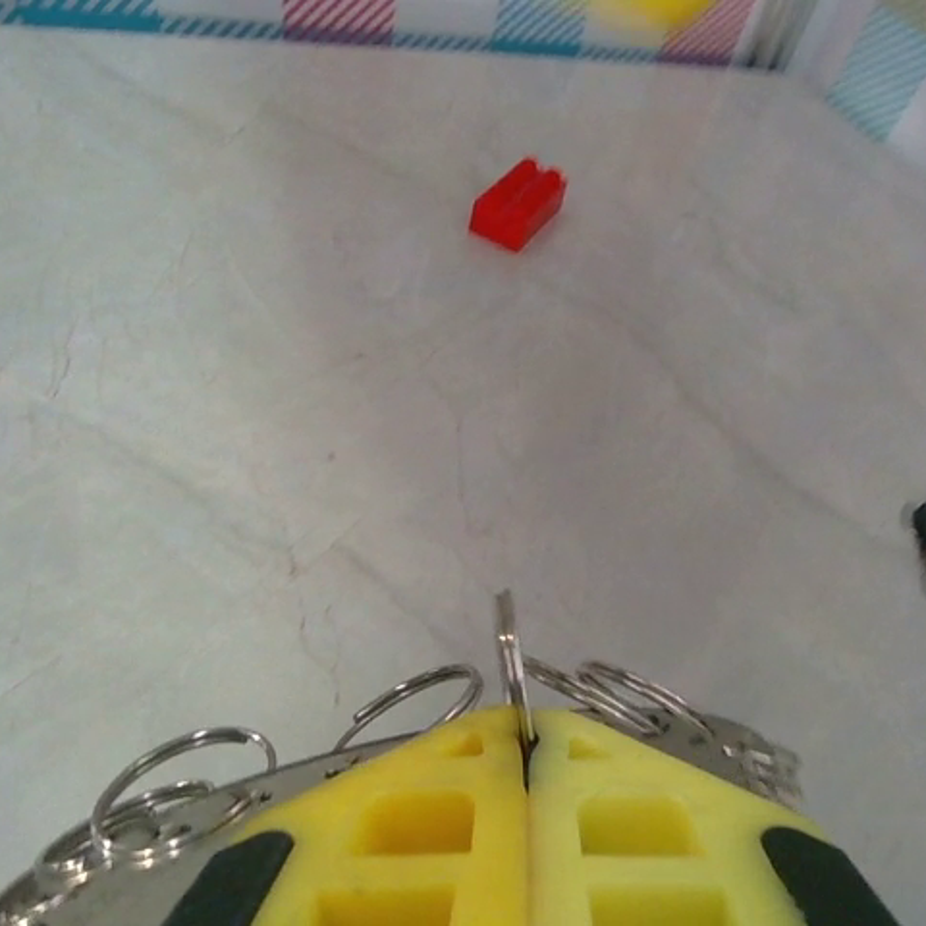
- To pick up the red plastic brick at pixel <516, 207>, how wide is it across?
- 0.034 m
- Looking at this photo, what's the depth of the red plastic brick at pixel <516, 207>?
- 0.415 m
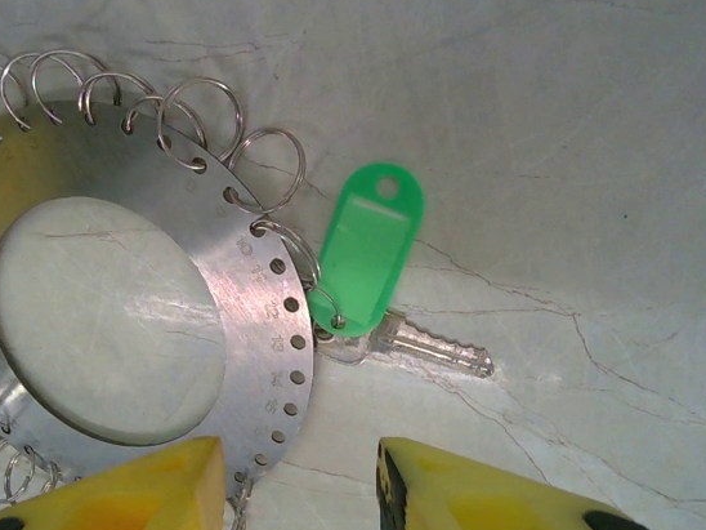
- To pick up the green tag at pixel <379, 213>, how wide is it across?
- 0.022 m
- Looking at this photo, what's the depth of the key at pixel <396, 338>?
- 0.143 m
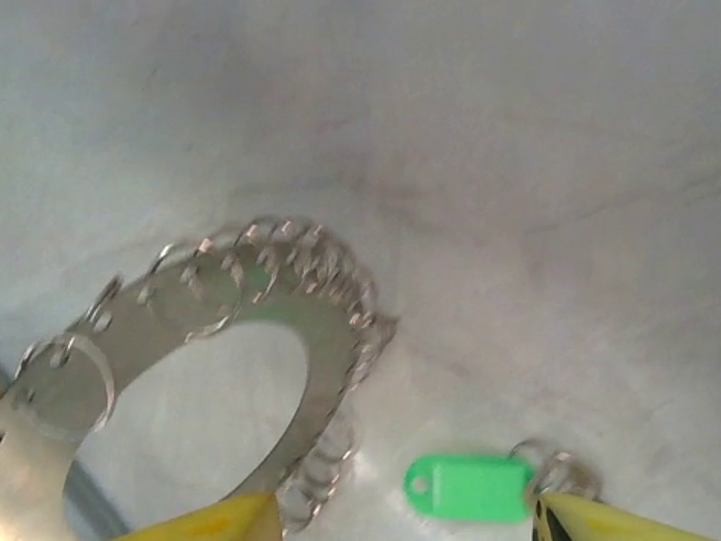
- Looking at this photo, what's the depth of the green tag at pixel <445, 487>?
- 0.213 m
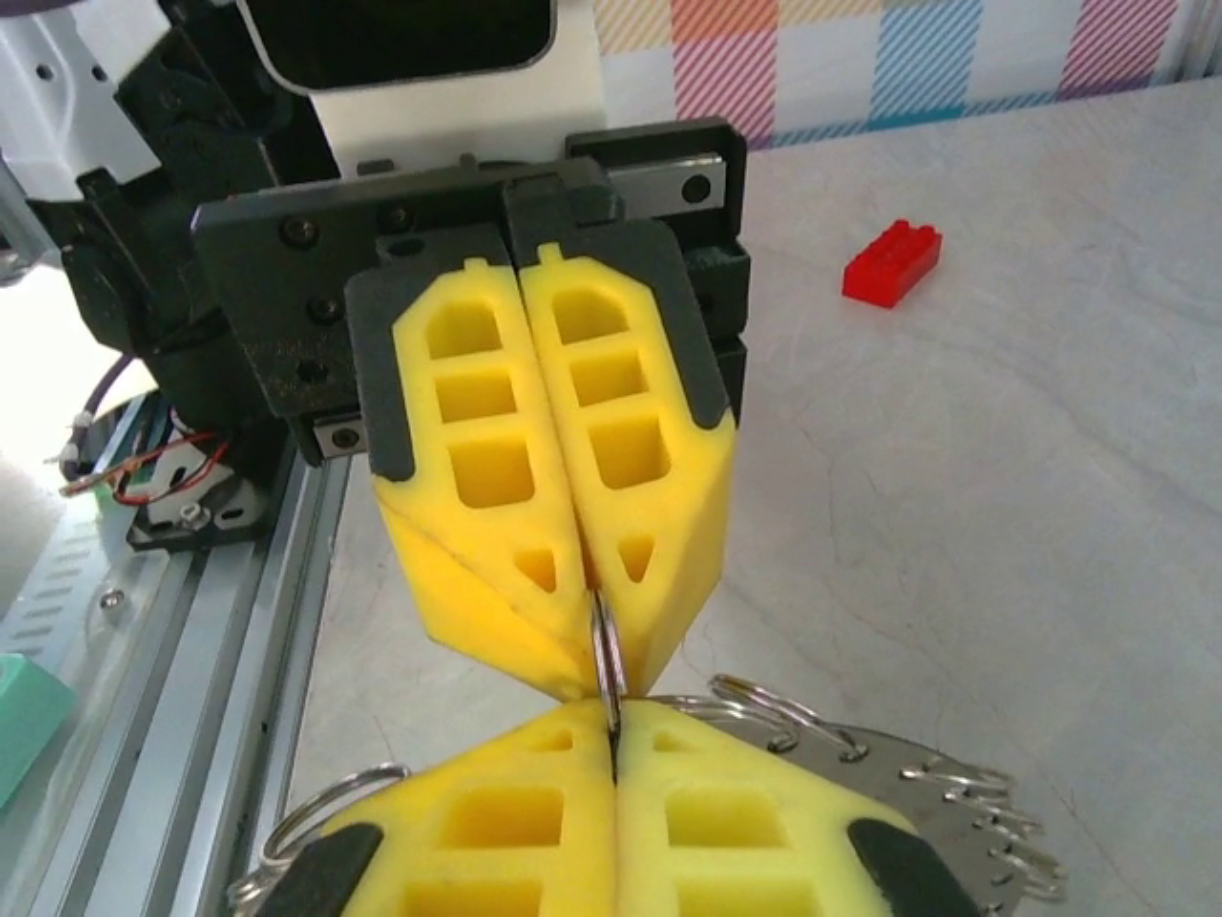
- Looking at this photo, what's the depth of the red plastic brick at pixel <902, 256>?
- 0.433 m
